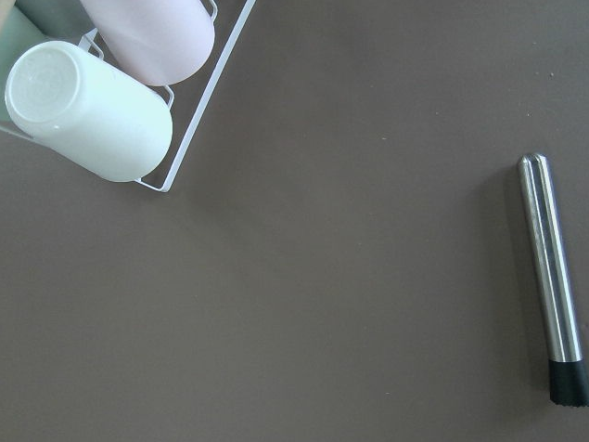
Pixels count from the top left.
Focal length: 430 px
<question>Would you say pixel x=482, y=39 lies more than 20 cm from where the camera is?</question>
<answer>Yes.</answer>
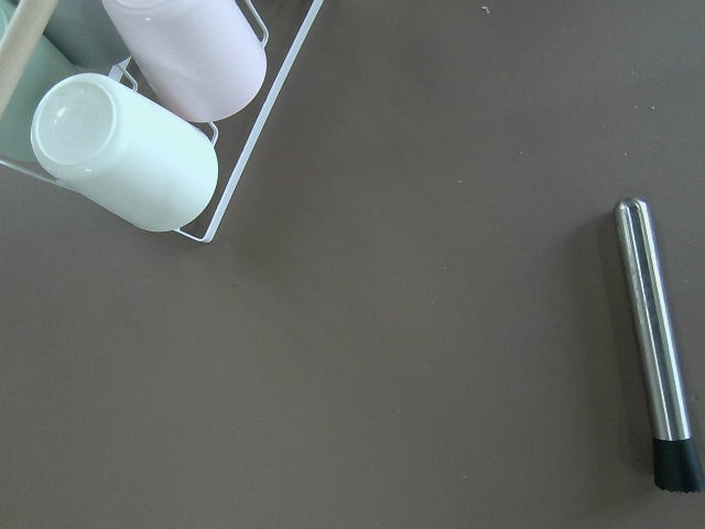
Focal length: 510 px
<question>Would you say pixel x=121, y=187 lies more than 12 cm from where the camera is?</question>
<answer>Yes.</answer>
